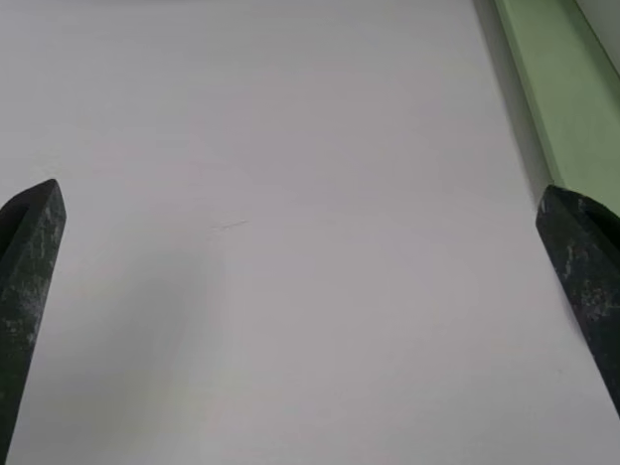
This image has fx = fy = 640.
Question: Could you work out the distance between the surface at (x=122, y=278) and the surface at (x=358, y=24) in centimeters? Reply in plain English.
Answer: My estimate is 18 cm.

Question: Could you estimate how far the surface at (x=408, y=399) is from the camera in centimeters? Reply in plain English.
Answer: 27 cm from the camera.

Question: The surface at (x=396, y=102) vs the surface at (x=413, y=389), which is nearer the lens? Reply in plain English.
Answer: The surface at (x=413, y=389) is nearer.

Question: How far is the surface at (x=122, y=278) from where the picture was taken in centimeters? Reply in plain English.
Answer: 27 cm, roughly.

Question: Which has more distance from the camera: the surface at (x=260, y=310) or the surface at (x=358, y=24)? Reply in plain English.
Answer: Looks like the surface at (x=358, y=24).

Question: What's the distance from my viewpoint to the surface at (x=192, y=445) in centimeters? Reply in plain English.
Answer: Close to 25 cm.

